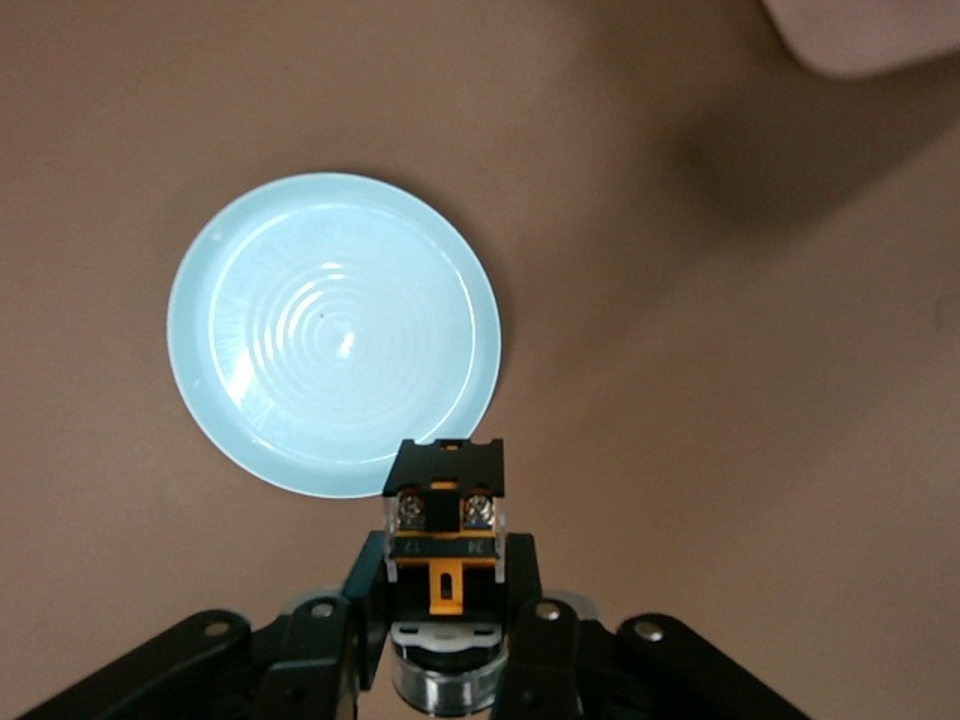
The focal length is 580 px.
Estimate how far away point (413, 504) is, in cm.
12.9
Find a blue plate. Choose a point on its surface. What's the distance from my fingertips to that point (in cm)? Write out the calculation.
Where the fingertips would meet: pixel (448, 586), depth ≈ 16.4 cm
Blue plate: pixel (335, 323), depth ≈ 33.8 cm
Ahead = object depth - fingertip depth = 33.8 - 16.4 = 17.4 cm
Right of the fingertips ≈ -7.7 cm
Down from the fingertips ≈ -8.7 cm
Straight-line distance = √(ahead² + right² + down²) = √(17.4² + (-7.7)² + (-8.7)²) = 20.9 cm
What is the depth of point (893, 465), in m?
0.392
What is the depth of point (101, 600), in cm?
37.0
